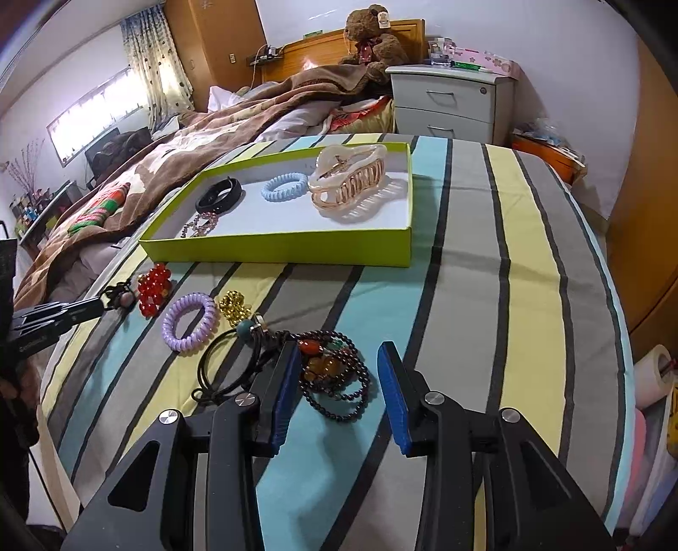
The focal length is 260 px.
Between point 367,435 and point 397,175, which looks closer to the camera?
point 367,435

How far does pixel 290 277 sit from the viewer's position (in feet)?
0.624

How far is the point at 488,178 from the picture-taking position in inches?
9.37

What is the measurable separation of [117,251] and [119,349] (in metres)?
0.424

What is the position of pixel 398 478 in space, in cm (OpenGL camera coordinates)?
(2.8, -9.1, -9.5)

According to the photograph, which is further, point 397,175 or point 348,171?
point 397,175

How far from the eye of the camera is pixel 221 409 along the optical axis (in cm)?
7.0

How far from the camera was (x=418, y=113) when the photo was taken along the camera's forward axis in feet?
2.522

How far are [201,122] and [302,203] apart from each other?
1.508 metres

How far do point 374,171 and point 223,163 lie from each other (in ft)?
1.067

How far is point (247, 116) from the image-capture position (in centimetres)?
95.5

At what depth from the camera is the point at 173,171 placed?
1.920 ft

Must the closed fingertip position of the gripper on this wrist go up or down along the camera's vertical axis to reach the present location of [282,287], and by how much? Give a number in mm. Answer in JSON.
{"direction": "up", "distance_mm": 35}

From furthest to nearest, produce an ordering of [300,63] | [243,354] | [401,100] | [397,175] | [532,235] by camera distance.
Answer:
1. [300,63]
2. [401,100]
3. [397,175]
4. [532,235]
5. [243,354]

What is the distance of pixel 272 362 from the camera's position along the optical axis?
14.6cm

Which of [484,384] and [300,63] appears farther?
[300,63]

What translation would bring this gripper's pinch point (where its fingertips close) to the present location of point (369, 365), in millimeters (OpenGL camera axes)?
(17, -7, -8)

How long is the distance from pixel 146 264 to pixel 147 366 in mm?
148

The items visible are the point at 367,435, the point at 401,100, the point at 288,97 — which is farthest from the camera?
the point at 288,97

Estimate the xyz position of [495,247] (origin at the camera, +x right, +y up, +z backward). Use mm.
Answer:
(121, 28, -173)

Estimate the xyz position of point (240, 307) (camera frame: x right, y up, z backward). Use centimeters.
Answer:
(-6.9, -1.6, -17.8)

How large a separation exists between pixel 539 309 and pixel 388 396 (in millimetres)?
125

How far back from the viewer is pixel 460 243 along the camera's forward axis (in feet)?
0.596

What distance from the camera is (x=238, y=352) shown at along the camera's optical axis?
0.155 meters

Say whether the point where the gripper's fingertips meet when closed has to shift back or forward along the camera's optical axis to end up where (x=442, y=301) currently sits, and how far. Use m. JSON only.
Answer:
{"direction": "forward", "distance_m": 0.025}

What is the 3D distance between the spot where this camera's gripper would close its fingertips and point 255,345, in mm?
49

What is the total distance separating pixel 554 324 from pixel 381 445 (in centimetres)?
13.1
